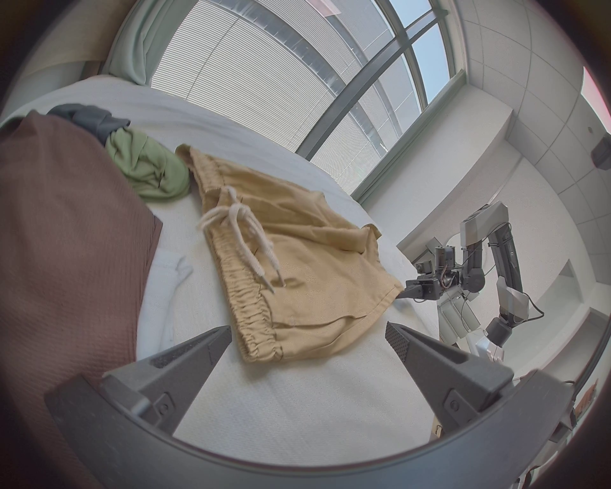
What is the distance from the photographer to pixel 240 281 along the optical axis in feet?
0.45

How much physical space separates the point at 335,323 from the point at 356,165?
200.3cm

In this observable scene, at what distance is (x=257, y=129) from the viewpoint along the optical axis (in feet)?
3.52

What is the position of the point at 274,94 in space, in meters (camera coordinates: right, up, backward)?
(-0.218, 1.076, -0.914)

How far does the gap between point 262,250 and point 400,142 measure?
231.0 centimetres

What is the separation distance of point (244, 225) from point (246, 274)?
5.5 cm

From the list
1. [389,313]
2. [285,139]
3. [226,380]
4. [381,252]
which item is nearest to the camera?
[226,380]

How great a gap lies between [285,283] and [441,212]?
2.76 m

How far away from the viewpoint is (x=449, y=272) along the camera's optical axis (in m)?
0.34

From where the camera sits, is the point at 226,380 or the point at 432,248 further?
the point at 432,248

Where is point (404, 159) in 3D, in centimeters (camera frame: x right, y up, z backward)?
(128.7, 110.9, -179.8)

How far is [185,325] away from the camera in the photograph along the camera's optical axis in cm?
9.4

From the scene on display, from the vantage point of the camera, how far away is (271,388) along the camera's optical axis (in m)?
0.10

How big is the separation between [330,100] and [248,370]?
173.0cm

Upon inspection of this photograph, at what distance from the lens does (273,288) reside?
0.15 meters

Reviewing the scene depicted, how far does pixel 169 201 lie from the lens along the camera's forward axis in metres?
0.15

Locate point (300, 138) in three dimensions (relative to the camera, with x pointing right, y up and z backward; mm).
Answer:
(-40, 962, -1340)

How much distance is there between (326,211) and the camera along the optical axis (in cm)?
32.2

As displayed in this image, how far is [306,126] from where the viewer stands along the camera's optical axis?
49.92 inches

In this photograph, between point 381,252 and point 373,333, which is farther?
point 381,252

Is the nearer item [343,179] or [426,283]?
[426,283]

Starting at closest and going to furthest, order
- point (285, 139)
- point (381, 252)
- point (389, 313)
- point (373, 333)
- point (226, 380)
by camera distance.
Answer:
point (226, 380), point (373, 333), point (389, 313), point (381, 252), point (285, 139)

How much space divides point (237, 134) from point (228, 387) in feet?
2.49
